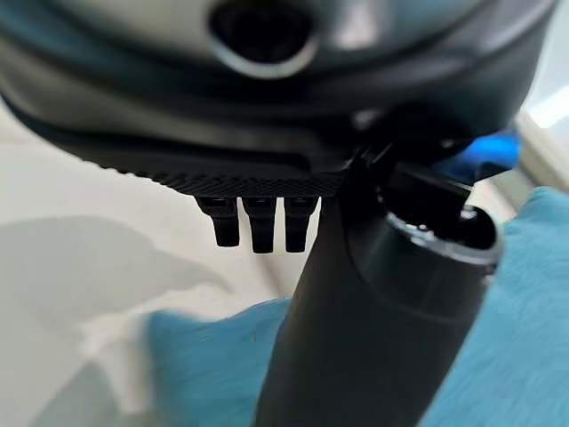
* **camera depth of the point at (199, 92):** 0.046 meters
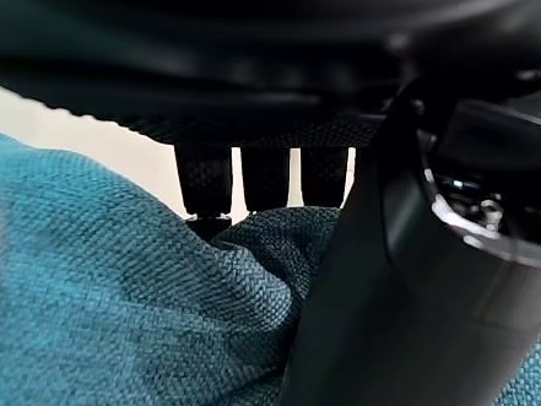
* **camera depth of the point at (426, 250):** 0.059 meters
